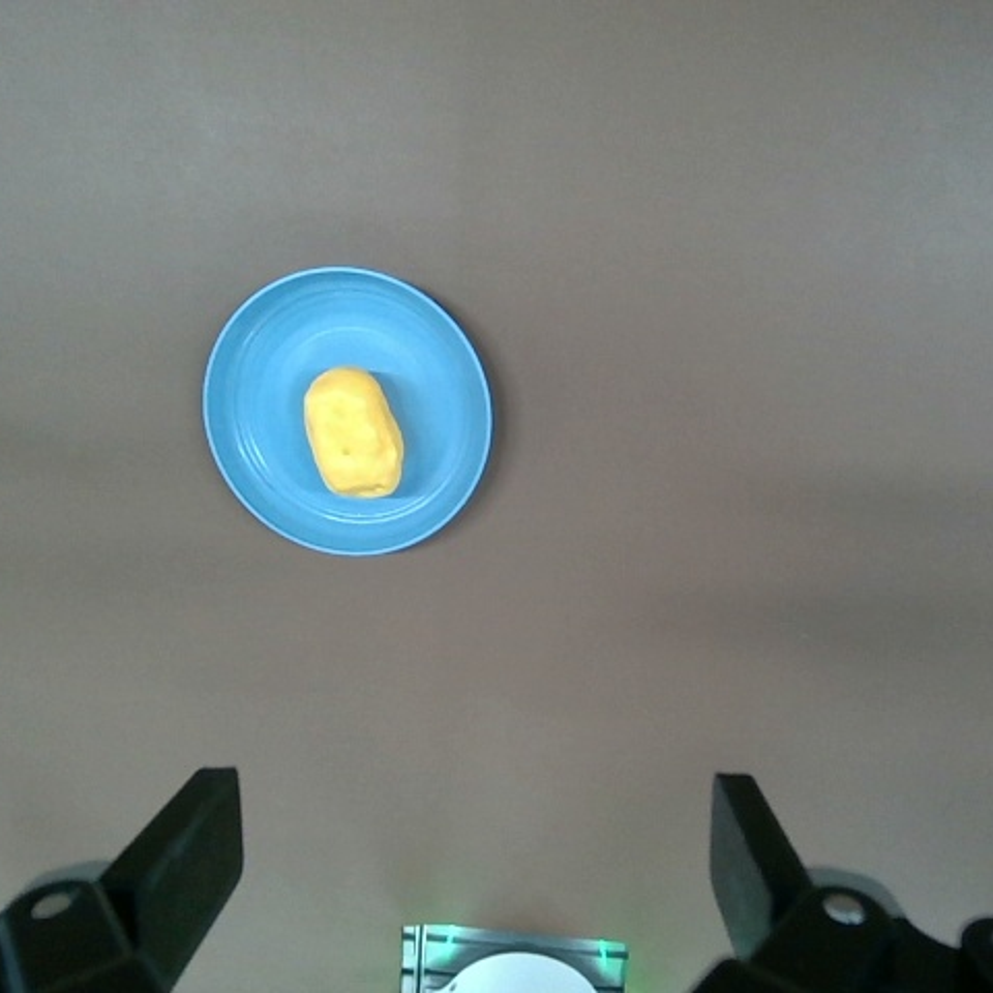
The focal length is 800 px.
1. Suppose the blue plate near (313,321) and a cup placed at the exact middle of the image trade positions. Which way does the cup travel, left or right?
[A] right
[B] left
B
2. Counting everything to the gripper's right as seen by the camera, is the smooth yellow potato one of the things counted?
[A] yes
[B] no
B
